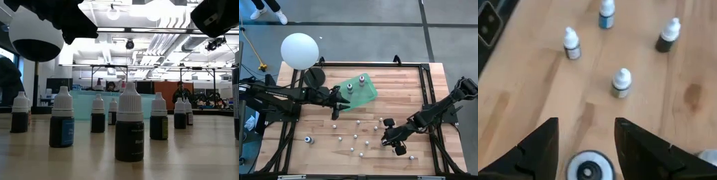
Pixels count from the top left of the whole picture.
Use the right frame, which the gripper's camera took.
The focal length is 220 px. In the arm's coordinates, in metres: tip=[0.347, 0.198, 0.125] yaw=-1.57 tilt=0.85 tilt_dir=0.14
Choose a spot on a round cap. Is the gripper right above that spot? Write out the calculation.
Round cap: pixel (586, 174)
Going straight down, the gripper lands at: (598, 164)
Error right in the image ~ -0.013 m
Error up in the image ~ -0.009 m
Image right, in the arm's axes = (cos(yaw), sin(yaw)) = (cos(-1.57), sin(-1.57)) = (0.001, -1.000)
Image up, in the arm's axes = (-sin(yaw), cos(yaw)) = (1.000, 0.001)
Move = error right * image right + error up * image up = -0.013 * (0.001, -1.000) + (-0.009) * (1.000, 0.001) = (-0.009, 0.013) m
Goal = tip + move = (0.347, 0.198) + (-0.009, 0.013) = (0.338, 0.211) m
Distance to move = sqrt((-0.009)**2 + 0.013**2) = 0.016 m
Lined up (within 0.02 m)? 0.016 < 0.02, so yes
